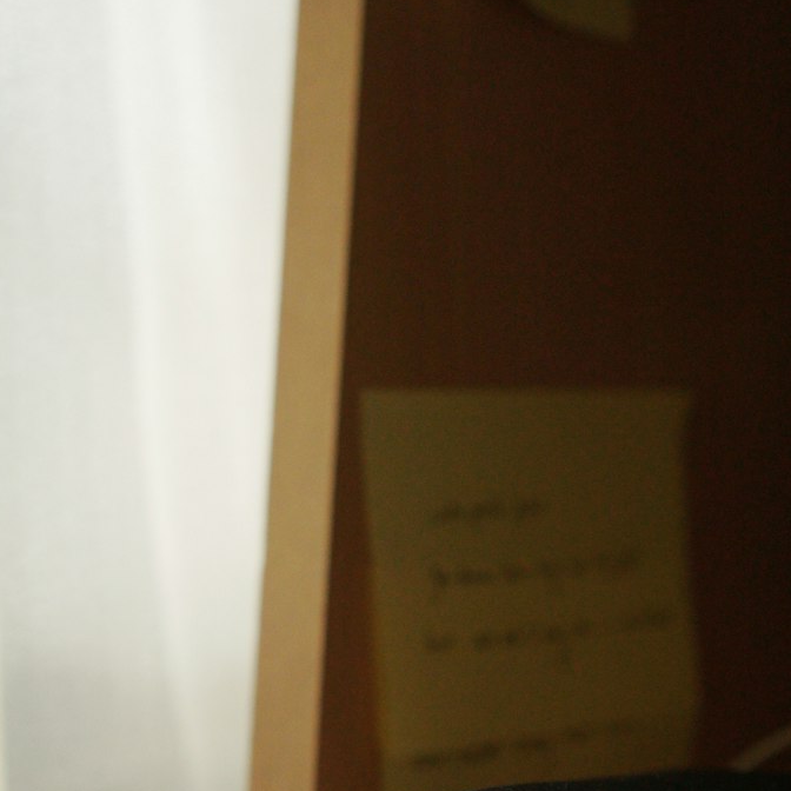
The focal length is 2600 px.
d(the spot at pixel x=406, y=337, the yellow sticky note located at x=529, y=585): 3 inches
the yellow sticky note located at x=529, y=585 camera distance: 22 inches
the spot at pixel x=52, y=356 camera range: 19 inches
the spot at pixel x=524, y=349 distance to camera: 22 inches
